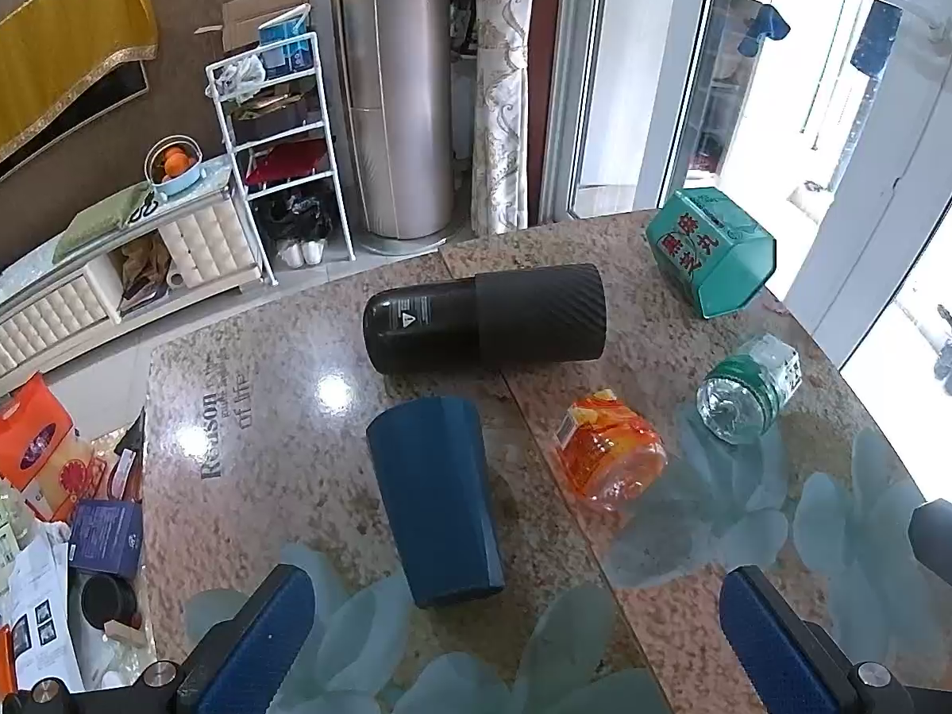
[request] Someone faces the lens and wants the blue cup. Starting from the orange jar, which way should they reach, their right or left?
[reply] Right
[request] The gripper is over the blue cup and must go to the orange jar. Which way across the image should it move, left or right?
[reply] Right
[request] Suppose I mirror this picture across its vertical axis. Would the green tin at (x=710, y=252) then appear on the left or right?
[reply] Left
